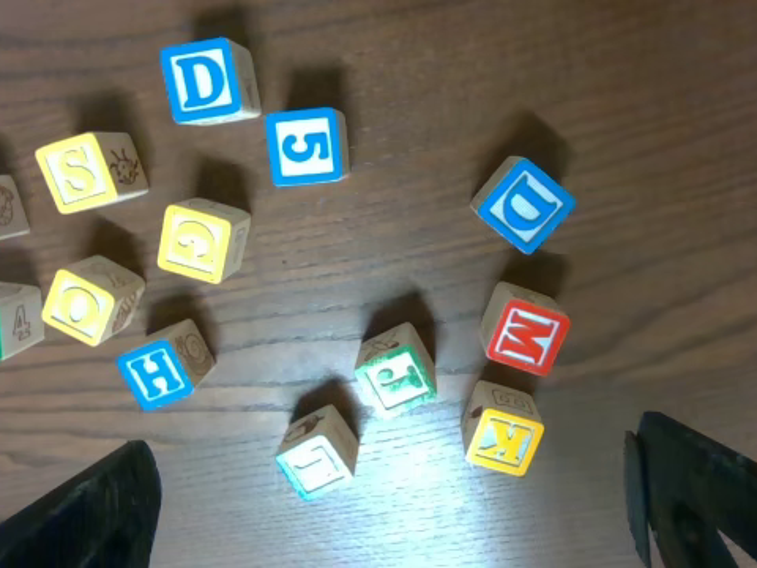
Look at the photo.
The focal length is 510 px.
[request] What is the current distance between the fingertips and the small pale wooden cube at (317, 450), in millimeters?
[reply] 167 millimeters
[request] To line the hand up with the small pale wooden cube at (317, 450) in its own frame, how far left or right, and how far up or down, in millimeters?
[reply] left by 31 millimeters, down by 109 millimeters
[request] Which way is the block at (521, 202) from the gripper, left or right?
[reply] right
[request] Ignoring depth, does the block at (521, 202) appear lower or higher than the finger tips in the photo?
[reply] higher
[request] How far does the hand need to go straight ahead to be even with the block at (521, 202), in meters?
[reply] 0.137 meters
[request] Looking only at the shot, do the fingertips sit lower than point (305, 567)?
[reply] no
